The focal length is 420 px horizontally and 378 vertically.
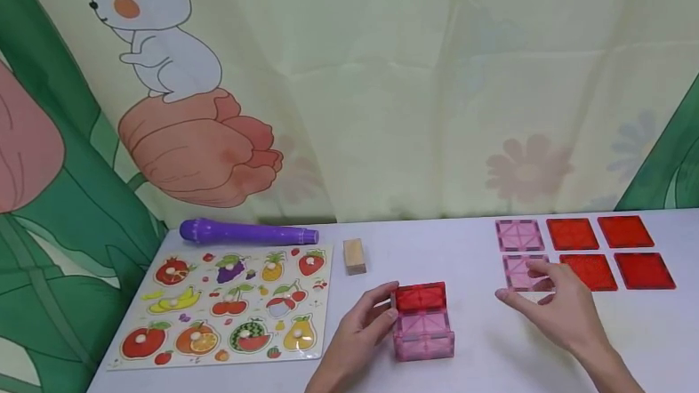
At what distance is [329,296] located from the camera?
0.657 meters

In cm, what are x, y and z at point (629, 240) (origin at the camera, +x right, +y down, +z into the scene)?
(47.6, 8.1, 64.0)

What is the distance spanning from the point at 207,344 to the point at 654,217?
2.519ft

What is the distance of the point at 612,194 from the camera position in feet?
2.285

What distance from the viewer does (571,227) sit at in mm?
688

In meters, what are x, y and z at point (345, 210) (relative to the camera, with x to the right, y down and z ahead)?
(-0.005, 0.028, 0.761)

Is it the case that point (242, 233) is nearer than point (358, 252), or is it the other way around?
point (358, 252)

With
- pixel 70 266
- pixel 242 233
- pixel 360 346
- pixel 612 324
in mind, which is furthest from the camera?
pixel 242 233

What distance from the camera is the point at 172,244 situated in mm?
799

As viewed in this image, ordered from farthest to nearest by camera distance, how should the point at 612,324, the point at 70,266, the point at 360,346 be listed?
the point at 70,266, the point at 612,324, the point at 360,346

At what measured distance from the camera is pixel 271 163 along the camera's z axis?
0.727 m

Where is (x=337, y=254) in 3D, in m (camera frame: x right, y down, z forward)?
(-0.020, 0.110, 0.717)

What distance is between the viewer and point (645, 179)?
25.95 inches

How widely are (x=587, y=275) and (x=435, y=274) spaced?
0.801 ft

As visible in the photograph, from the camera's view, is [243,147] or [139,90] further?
[243,147]

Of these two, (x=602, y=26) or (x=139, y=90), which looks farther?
(x=139, y=90)

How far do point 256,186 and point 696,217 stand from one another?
780mm

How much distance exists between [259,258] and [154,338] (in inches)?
7.67

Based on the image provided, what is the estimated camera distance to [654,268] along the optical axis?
592mm

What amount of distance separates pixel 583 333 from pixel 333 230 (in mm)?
462

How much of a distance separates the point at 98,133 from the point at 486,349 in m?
0.680

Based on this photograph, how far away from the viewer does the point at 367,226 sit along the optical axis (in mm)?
759

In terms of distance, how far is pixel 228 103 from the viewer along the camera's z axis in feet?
2.126
